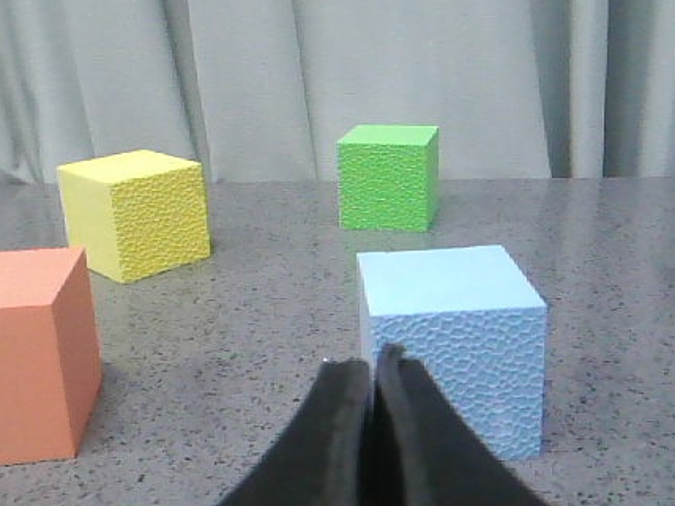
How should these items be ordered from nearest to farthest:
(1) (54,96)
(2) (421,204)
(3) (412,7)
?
1. (2) (421,204)
2. (3) (412,7)
3. (1) (54,96)

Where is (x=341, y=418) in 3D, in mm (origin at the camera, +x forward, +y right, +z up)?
(99, 1, -21)

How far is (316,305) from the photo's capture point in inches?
16.21

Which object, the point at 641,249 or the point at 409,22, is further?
the point at 409,22

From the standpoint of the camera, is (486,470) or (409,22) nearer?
(486,470)

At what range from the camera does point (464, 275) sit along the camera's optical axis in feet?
0.937

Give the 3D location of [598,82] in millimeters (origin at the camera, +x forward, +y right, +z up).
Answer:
(616, 211, 138)

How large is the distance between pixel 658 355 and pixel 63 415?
249mm

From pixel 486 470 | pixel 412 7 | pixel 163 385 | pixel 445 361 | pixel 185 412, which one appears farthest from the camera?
pixel 412 7

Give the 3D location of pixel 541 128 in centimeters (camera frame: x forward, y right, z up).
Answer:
(62.6, 16.8, 10.2)

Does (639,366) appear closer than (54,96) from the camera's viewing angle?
Yes

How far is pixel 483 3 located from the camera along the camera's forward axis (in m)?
0.594

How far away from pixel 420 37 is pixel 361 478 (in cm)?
56.0

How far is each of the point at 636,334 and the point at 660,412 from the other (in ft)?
0.224

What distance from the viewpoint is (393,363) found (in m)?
0.119

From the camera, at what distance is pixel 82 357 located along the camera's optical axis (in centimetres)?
31.3

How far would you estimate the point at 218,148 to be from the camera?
0.645 meters

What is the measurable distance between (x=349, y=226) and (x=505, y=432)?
27.4 cm

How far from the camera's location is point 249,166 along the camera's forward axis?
65.1 centimetres

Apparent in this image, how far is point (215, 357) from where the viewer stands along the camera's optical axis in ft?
1.184

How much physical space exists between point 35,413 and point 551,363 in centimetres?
21.1

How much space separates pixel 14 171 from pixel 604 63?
0.502 m

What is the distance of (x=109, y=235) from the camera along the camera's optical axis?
445 mm
